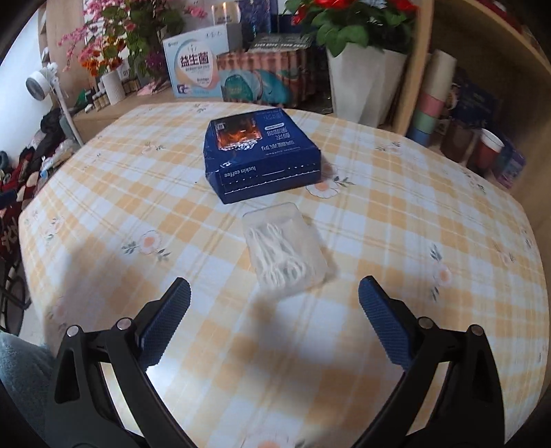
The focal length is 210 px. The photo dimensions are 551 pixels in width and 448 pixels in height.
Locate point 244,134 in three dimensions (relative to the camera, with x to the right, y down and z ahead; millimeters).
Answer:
(-46, -127, 291)

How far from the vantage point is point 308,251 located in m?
0.187

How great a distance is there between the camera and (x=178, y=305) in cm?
9.3

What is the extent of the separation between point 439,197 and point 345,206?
0.533 ft

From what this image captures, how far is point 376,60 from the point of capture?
0.886 ft

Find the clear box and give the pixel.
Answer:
(283, 248)

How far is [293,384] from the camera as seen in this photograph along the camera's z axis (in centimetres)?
12.3

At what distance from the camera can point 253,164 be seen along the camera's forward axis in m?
0.212

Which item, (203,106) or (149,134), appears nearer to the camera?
(149,134)

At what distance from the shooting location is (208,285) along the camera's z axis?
0.175 m

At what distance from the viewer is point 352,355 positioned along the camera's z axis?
135mm

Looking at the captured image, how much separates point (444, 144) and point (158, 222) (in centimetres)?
58.6

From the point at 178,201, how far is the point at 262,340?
184 mm

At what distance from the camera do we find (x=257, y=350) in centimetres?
14.1

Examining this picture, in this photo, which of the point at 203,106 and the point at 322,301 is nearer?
the point at 322,301

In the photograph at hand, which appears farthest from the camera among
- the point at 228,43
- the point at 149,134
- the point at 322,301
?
the point at 228,43

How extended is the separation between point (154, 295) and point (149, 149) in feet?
0.932

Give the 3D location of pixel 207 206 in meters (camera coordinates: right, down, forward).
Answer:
(-0.078, -0.016, 0.232)
